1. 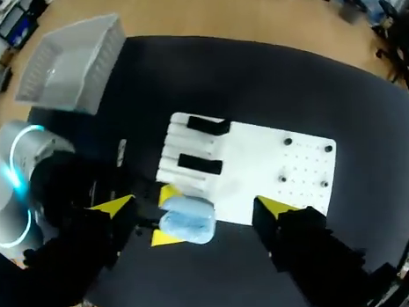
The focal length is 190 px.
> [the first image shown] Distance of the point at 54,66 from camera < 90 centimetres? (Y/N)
Y
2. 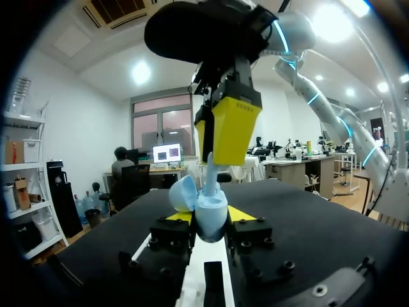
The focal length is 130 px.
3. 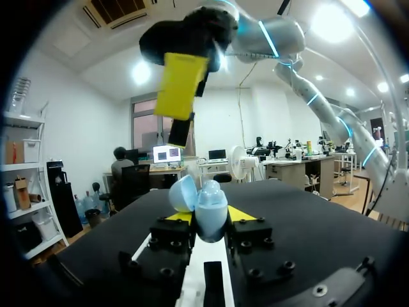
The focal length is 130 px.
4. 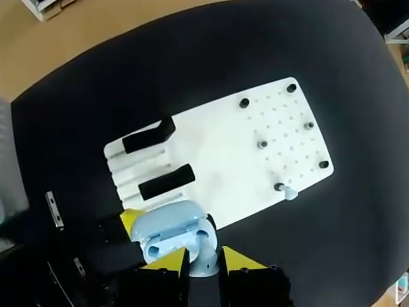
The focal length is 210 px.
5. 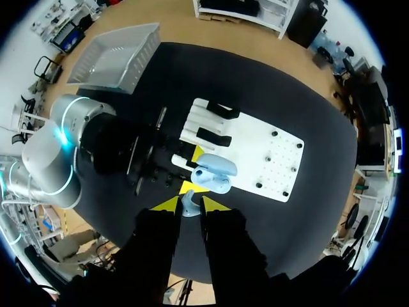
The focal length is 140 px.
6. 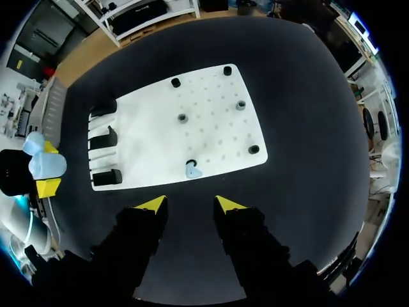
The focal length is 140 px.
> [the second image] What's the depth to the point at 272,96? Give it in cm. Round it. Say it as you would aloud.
two hundred fifty-four centimetres
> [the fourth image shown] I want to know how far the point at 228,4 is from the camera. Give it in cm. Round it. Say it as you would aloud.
thirty-two centimetres
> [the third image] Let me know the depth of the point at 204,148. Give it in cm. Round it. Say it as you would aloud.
two hundred seventy-seven centimetres
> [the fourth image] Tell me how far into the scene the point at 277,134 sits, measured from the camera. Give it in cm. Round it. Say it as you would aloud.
twenty-eight centimetres
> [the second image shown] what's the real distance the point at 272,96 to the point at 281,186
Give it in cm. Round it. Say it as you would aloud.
two hundred seventy-one centimetres
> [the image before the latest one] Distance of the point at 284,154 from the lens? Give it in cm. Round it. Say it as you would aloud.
twenty-seven centimetres
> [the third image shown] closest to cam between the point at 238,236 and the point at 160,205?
the point at 238,236
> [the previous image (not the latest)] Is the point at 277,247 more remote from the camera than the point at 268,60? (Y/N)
N
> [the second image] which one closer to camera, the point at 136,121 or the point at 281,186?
the point at 281,186
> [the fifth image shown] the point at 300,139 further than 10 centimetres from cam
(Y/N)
Y
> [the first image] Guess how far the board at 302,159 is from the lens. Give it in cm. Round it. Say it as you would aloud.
twenty-eight centimetres
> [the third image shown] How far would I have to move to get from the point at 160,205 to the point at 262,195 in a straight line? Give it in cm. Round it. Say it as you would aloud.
thirty-seven centimetres
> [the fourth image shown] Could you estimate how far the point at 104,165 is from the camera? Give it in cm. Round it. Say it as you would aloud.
twenty-seven centimetres
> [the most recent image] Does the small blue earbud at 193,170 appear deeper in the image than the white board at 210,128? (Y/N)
N
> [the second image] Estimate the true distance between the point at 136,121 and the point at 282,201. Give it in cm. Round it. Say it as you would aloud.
three hundred forty-four centimetres
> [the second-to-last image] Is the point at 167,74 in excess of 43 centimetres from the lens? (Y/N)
N
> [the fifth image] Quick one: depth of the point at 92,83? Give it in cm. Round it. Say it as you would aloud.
thirty-five centimetres
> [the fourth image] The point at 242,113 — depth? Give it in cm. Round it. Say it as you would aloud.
twenty-eight centimetres
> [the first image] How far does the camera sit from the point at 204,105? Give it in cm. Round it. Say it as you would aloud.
thirty-one centimetres
